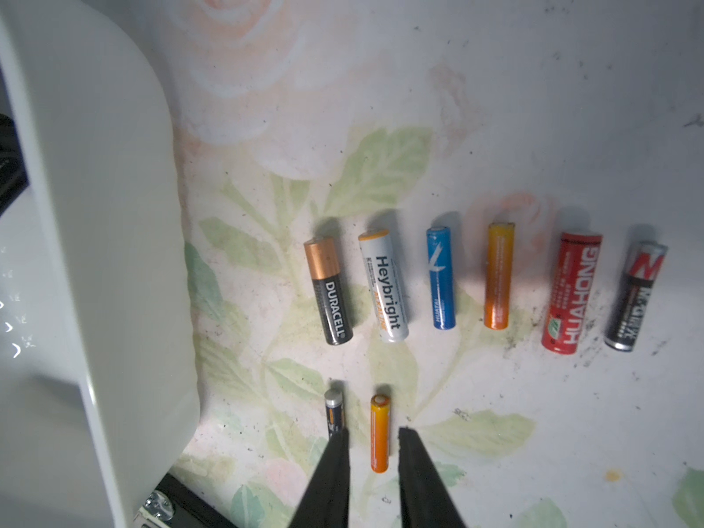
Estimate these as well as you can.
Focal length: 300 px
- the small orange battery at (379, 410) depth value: 6.1 inches
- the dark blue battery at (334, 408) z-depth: 6.3 inches
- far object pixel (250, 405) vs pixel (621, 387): pixel (250, 405)
